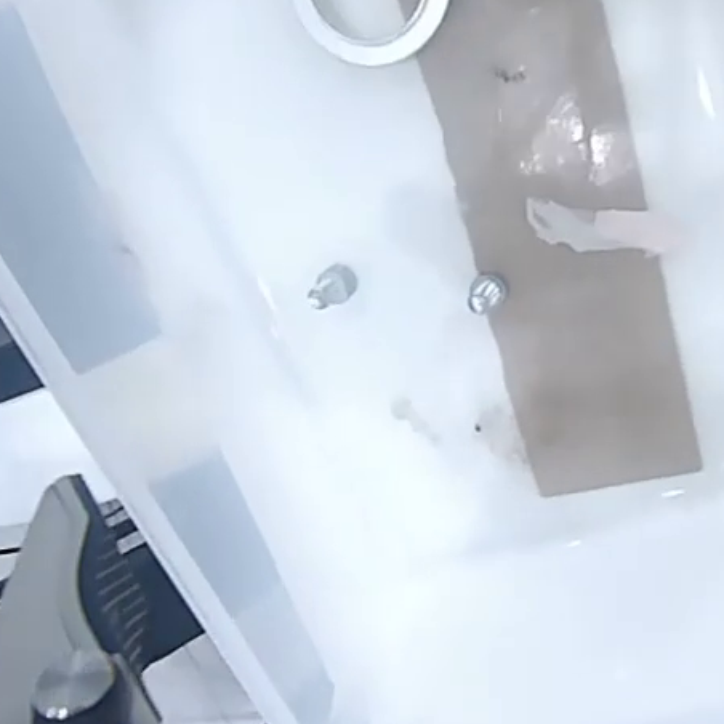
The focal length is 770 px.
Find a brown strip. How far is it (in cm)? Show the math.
Location: (569, 101)
Opposite edges: (448, 169), (628, 127)
Span in the image = sqrt((628 - 448)^2 + (169 - 127)^2) = 185 px
Actual span: about 5.7 cm
Distance = focal length * actual span / span in the image = 770 * 5.7 / 185 = 23.7 cm
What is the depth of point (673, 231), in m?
0.250
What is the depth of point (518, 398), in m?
0.283
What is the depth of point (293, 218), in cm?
26.7
